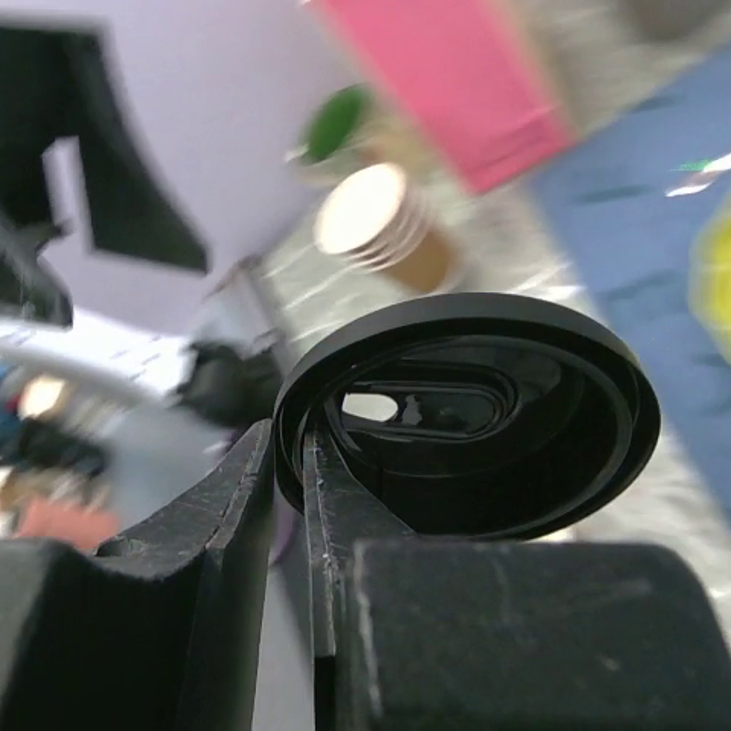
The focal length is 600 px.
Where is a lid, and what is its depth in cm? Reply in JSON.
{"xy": [509, 422], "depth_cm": 16.0}
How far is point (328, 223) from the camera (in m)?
0.569
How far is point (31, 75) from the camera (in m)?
0.248
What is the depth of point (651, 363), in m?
0.446
